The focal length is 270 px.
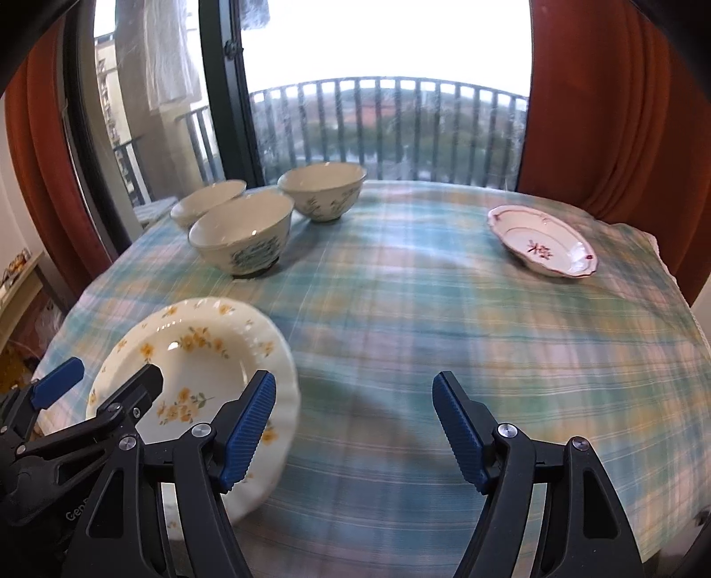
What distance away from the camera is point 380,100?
495 millimetres

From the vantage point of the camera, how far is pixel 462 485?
0.473ft

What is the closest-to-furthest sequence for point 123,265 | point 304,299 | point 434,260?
point 304,299, point 434,260, point 123,265

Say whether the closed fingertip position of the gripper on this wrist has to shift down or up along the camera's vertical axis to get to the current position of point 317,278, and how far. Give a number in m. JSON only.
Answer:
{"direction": "up", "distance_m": 0.065}

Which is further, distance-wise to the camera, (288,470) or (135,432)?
(288,470)

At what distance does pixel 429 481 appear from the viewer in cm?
14.9

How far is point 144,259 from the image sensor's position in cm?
36.7

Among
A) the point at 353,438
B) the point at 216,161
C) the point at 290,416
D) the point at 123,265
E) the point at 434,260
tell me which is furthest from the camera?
the point at 216,161

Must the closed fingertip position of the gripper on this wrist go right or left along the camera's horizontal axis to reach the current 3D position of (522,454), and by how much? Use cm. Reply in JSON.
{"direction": "right", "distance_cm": 4.8}

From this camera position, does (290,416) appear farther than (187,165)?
No

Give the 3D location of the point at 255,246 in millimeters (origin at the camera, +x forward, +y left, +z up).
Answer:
(246, 93, 55)

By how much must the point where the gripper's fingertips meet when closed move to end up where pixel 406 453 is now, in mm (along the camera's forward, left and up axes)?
(36, -35, -65)

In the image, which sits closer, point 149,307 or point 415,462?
point 415,462

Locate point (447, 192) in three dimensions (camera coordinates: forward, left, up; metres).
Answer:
(0.431, -0.165, 0.196)

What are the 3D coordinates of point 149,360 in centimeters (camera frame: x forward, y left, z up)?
(19.6, 18.7, -5.1)

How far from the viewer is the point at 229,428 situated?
75mm

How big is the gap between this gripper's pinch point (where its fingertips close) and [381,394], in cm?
7.9

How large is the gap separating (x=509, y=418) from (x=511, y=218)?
30.2 centimetres

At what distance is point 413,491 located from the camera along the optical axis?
145 mm

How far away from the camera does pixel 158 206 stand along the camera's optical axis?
130.4 centimetres

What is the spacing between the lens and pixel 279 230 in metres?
0.26

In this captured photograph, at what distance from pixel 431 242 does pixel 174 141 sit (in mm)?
2452

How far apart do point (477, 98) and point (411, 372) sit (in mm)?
604

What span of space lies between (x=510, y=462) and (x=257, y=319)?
0.619ft

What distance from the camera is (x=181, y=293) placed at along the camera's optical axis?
294 mm

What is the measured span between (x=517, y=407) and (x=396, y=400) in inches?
3.95

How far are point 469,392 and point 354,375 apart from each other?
3.63 inches
